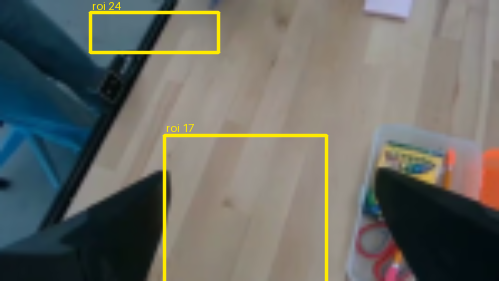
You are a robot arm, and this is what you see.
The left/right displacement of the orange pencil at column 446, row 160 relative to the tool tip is 26.7 cm right.
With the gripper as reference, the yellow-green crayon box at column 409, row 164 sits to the right.
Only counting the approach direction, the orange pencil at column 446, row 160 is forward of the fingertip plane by 27.3 cm.
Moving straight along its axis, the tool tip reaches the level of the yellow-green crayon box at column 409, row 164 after 24.6 cm.
